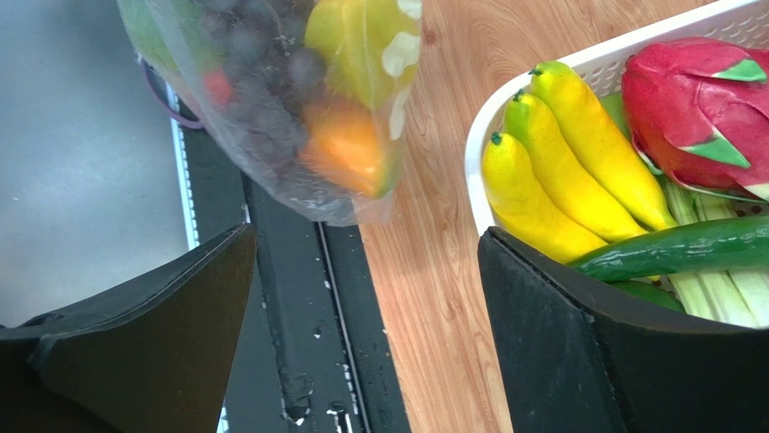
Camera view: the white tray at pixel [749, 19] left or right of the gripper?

Right.

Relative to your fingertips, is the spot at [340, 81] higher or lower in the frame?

Higher.

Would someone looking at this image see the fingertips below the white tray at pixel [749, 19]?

Yes.

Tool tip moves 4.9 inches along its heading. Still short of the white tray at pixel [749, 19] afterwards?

Yes.

